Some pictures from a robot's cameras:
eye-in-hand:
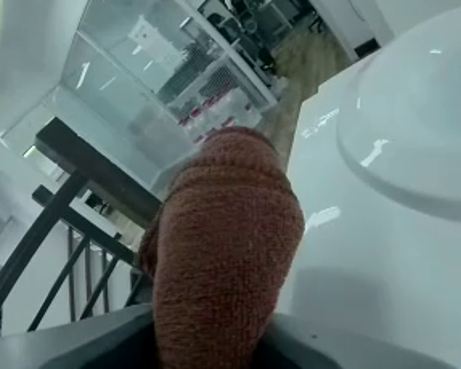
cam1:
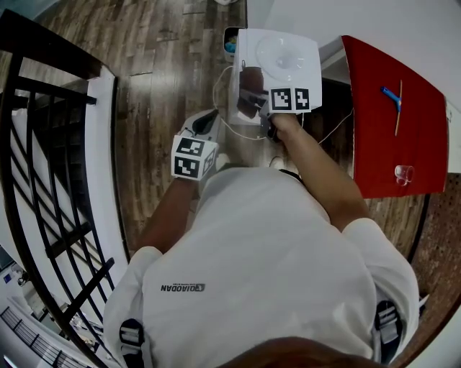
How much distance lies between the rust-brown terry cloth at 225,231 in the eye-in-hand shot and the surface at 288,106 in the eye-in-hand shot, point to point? That's roughly 98.1 inches.
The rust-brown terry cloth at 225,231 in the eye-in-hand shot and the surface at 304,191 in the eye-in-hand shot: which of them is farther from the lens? I'd go with the surface at 304,191 in the eye-in-hand shot.
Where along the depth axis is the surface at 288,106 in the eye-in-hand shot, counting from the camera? I'd say 93.1 inches.
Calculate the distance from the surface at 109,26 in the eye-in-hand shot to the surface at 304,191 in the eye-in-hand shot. I get 128.0 inches.
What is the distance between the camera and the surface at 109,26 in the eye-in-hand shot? It's about 93.2 inches away.
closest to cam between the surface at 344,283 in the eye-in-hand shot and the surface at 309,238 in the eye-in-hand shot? The surface at 344,283 in the eye-in-hand shot is closer.
